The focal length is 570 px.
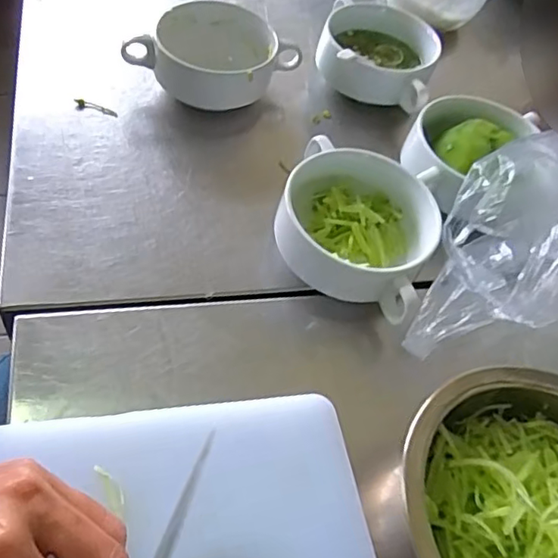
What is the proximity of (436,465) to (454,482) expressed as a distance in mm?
11

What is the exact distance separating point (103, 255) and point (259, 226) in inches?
4.60

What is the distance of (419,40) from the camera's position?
53.6 centimetres

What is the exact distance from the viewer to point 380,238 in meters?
0.422

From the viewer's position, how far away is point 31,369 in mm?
333

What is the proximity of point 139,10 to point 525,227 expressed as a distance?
0.462 meters

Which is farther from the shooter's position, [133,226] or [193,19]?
[193,19]

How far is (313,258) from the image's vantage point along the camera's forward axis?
398mm

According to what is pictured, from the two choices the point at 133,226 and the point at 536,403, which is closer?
the point at 536,403

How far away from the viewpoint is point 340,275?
0.394 metres

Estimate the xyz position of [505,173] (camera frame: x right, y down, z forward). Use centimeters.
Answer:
(13.8, -6.7, 37.4)

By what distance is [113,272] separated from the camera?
37.8cm

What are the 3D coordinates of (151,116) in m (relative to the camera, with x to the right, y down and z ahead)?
(-0.108, -0.138, 0.466)

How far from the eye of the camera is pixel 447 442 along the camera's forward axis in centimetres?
32.3

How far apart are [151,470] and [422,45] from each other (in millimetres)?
428

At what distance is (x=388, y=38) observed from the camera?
1.815 feet

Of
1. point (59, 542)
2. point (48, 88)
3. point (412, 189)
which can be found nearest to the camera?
point (59, 542)

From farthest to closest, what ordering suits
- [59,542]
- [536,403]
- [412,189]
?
[412,189], [536,403], [59,542]

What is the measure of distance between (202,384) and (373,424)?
0.382 ft

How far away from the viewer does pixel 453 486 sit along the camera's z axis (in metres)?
0.313

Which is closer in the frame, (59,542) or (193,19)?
(59,542)

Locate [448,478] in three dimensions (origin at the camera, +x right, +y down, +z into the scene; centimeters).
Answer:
(8.3, 9.9, 31.5)

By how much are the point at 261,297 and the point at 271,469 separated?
0.114 m
